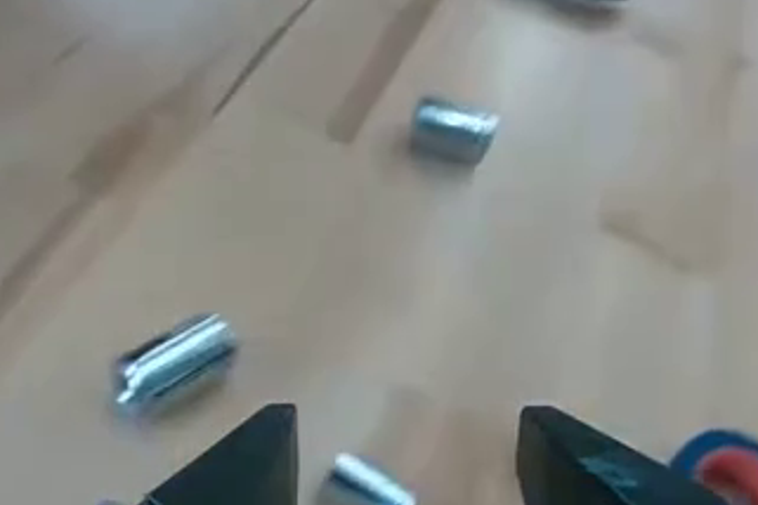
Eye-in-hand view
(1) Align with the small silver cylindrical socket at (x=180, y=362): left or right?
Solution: left
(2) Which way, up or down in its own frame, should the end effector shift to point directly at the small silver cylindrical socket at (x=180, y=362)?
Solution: down
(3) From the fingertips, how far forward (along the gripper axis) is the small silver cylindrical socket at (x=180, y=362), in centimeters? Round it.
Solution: 7
